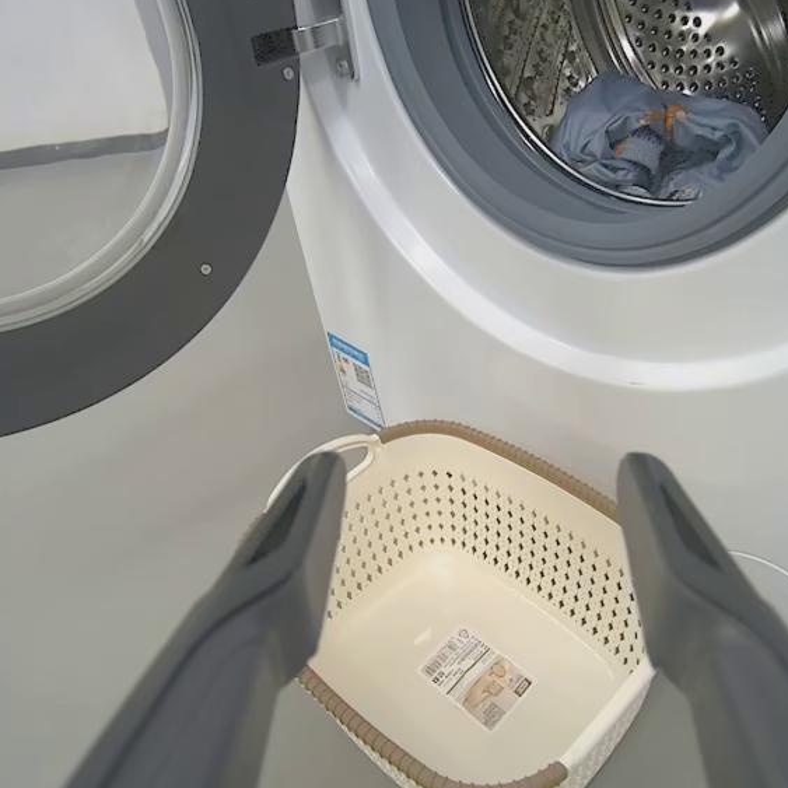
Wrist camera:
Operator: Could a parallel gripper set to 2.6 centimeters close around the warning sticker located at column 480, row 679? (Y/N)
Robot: N
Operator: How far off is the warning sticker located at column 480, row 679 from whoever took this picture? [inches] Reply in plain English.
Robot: From the lens, the warning sticker located at column 480, row 679 is about 19.8 inches away.
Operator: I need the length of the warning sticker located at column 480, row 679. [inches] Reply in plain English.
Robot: At full length, the warning sticker located at column 480, row 679 measures close to 2.7 inches.
